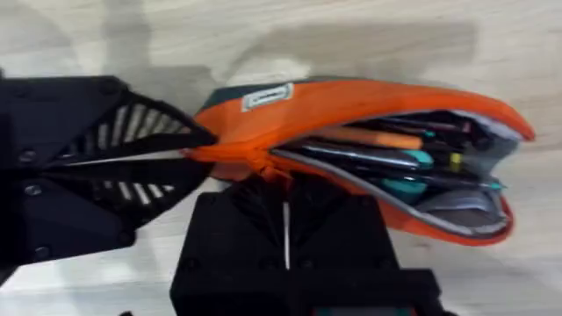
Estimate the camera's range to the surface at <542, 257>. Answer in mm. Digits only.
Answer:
274
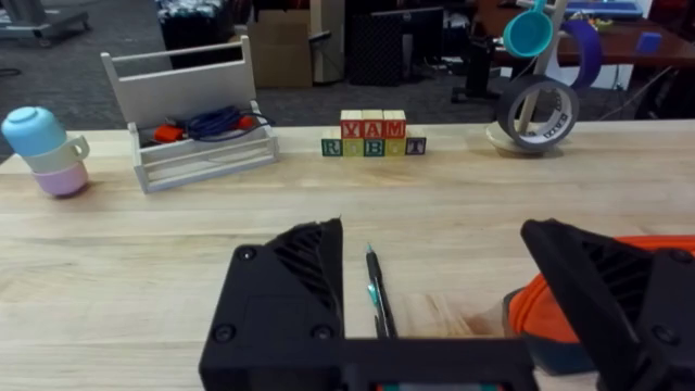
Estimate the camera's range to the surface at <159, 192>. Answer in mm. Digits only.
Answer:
514
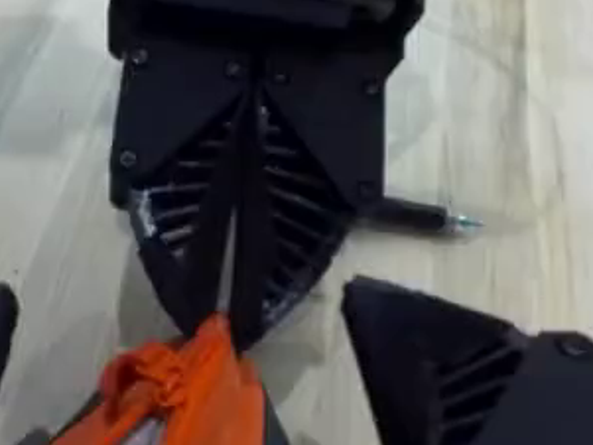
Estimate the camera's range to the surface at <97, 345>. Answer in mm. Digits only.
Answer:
298
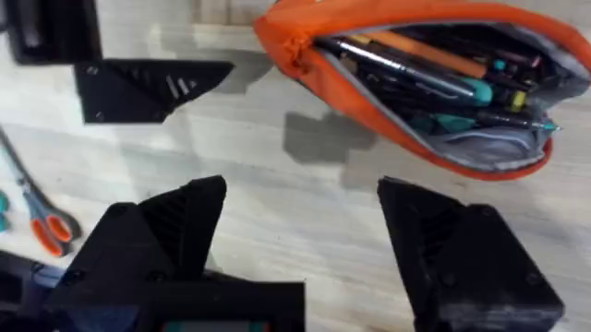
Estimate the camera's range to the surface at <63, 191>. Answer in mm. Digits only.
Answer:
466
